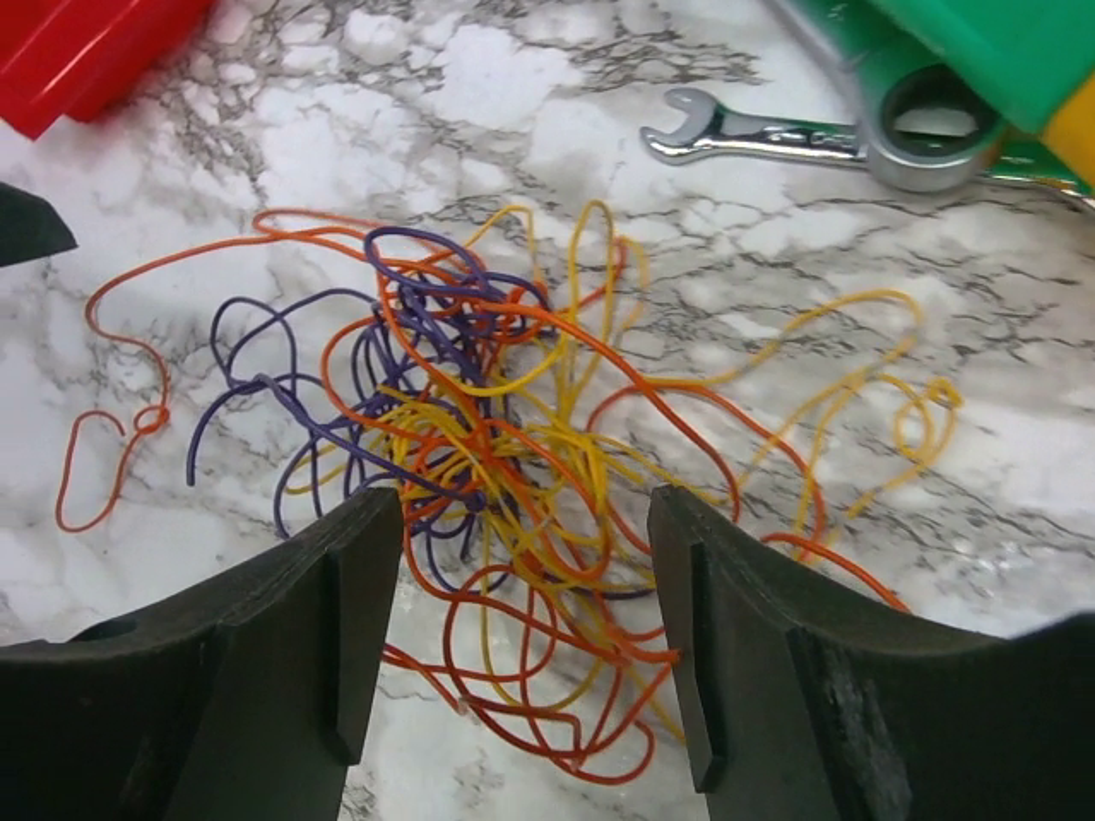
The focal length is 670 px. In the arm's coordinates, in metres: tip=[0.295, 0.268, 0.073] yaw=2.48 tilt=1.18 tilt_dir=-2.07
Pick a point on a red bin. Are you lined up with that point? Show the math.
Red bin: at (74, 55)
Going straight down, the gripper lands at: (595, 527)
Offset right in the image ≈ -0.228 m
Offset up in the image ≈ 0.218 m
Image right, in the arm's axes = (cos(yaw), sin(yaw)) = (cos(2.48), sin(2.48)) = (-0.789, 0.614)
Image up, in the arm's axes = (-sin(yaw), cos(yaw)) = (-0.614, -0.789)
Move = offset right × image right + offset up × image up = -0.228 × (-0.789, 0.614) + 0.218 × (-0.614, -0.789) = (0.046, -0.312) m
Target = tip + move = (0.295, 0.268) + (0.046, -0.312) = (0.341, -0.044) m
Distance to move = √(0.046² + (-0.312)²) = 0.315 m
Lined up (within 0.02 m)? 0.315 ≥ 0.02, so no
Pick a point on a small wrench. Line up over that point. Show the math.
Small wrench: at (716, 129)
Going straight down, the gripper lands at: (595, 527)
Offset right in the image ≈ 0.044 m
Offset up in the image ≈ 0.124 m
Image right, in the arm's axes = (cos(yaw), sin(yaw)) = (cos(2.48), sin(2.48)) = (-0.789, 0.614)
Image up, in the arm's axes = (-sin(yaw), cos(yaw)) = (-0.614, -0.789)
Move = offset right × image right + offset up × image up = 0.044 × (-0.789, 0.614) + 0.124 × (-0.614, -0.789) = (-0.111, -0.071) m
Target = tip + move = (0.295, 0.268) + (-0.111, -0.071) = (0.184, 0.197) m
Distance to move = √((-0.111)² + (-0.071)²) = 0.132 m
Lined up before the move (within 0.02 m)? 0.132 ≥ 0.02, so no
